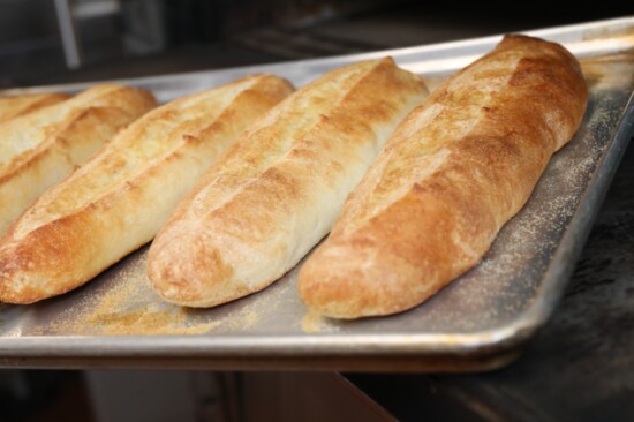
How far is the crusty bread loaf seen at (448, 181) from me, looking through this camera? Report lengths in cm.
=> It's 84.0 centimetres away.
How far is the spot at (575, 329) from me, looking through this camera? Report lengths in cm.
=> It's 77.1 centimetres away.
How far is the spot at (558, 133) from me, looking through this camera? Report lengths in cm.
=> It's 94.4 centimetres away.
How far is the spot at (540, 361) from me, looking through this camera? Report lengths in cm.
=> It's 74.6 centimetres away.
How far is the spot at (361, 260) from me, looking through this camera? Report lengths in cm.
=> It's 78.5 centimetres away.
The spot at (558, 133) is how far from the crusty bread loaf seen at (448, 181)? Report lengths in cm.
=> Best guess: 15.3 centimetres.
